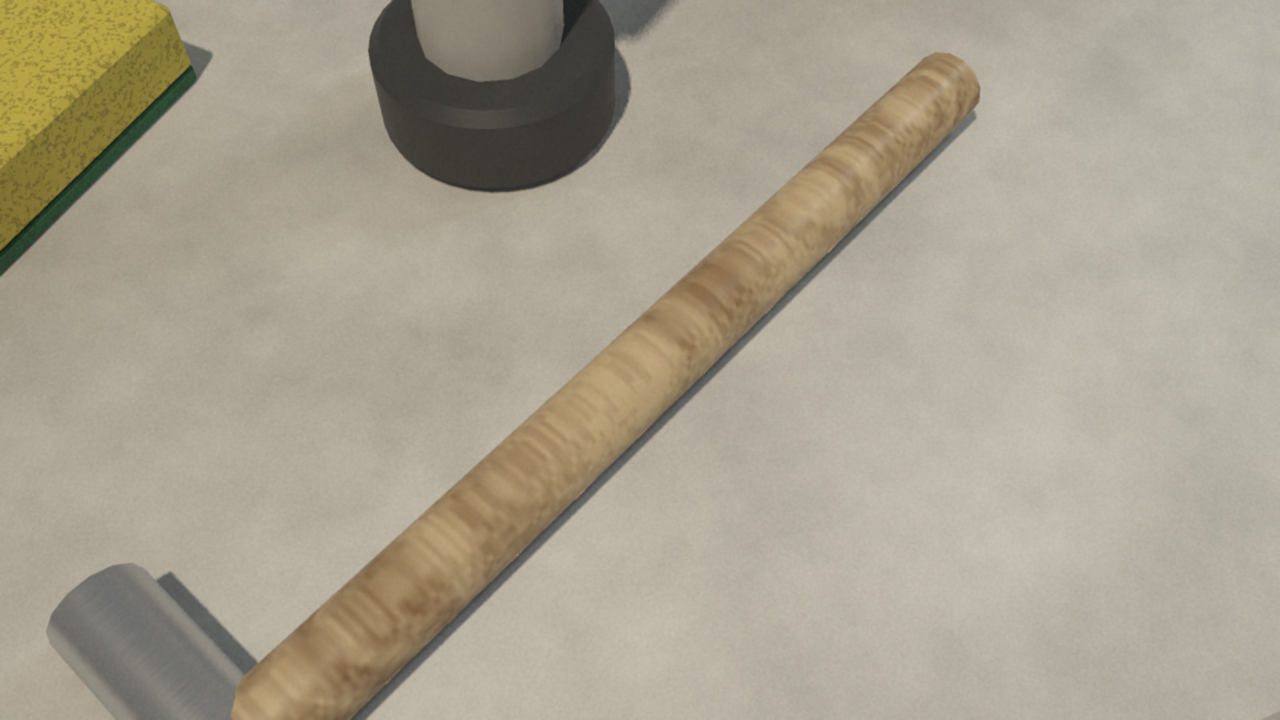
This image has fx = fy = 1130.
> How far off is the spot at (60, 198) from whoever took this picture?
14.4 inches
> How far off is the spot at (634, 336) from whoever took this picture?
12.5 inches
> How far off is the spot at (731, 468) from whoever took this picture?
12.7 inches
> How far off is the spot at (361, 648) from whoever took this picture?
10.5 inches
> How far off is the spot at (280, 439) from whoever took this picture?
12.8 inches
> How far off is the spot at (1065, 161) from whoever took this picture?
15.4 inches
